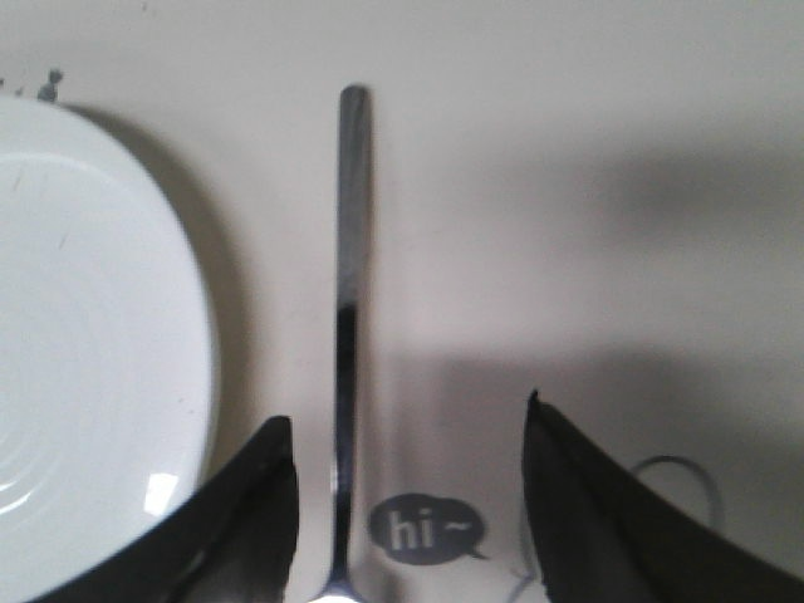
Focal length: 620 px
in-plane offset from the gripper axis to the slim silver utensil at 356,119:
left: 0.016 metres, then up: 0.052 metres
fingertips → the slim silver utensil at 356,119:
0.109 metres
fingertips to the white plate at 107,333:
0.123 metres
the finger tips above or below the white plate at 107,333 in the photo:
below
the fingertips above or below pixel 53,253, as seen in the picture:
below
